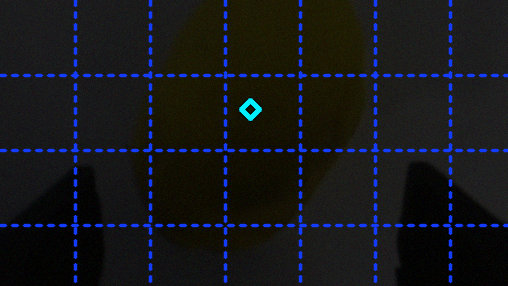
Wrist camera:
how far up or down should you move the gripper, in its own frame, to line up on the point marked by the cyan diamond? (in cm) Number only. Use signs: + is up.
1.7
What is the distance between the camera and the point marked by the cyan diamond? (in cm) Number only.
12.3
